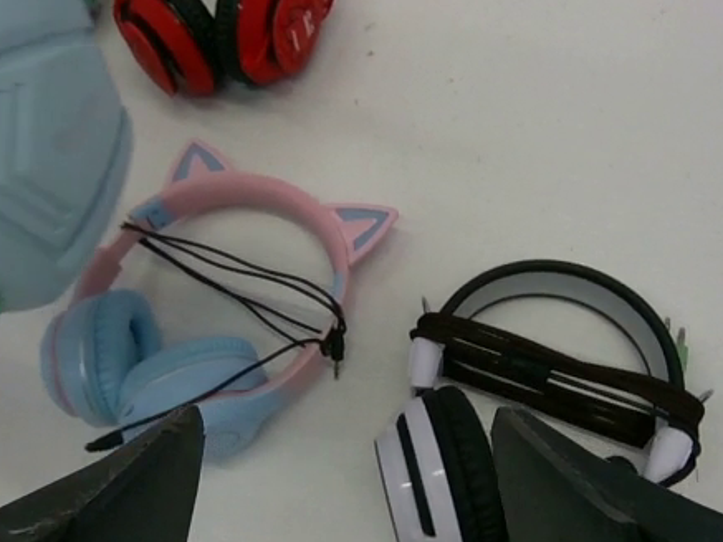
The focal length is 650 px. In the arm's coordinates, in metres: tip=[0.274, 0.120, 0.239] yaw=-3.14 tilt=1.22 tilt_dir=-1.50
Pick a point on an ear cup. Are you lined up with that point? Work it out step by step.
Ear cup: at (454, 418)
Going straight down, the gripper lands at: (410, 494)
Error right in the image: about 0.022 m
Error up in the image: about 0.034 m
Image right, in the arm's axes = (cos(yaw), sin(yaw)) = (cos(-3.14), sin(-3.14)) = (-1.000, -0.002)
Image up, in the arm's axes = (-sin(yaw), cos(yaw)) = (0.002, -1.000)
Move = error right * image right + error up * image up = 0.022 * (-1.000, -0.002) + 0.034 * (0.002, -1.000) = (-0.022, -0.034) m
New position = tip + move = (0.274, 0.120) + (-0.022, -0.034) = (0.252, 0.086) m
Distance to move = sqrt((-0.022)^2 + (-0.034)^2) = 0.040 m
Lined up (within 0.02 m)? 0.040 >= 0.02, so no
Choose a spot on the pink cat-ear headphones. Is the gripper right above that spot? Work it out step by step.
Pink cat-ear headphones: at (108, 367)
Going straight down, the gripper lands at: (410, 494)
Error right in the image: about -0.171 m
Error up in the image: about 0.075 m
Image right, in the arm's axes = (cos(yaw), sin(yaw)) = (cos(-3.14), sin(-3.14)) = (-1.000, -0.002)
Image up, in the arm's axes = (-sin(yaw), cos(yaw)) = (0.002, -1.000)
Move = error right * image right + error up * image up = -0.171 * (-1.000, -0.002) + 0.075 * (0.002, -1.000) = (0.171, -0.075) m
New position = tip + move = (0.274, 0.120) + (0.171, -0.075) = (0.445, 0.045) m
Distance to move = sqrt(0.171^2 + (-0.075)^2) = 0.187 m
Lined up (within 0.02 m)? 0.187 >= 0.02, so no
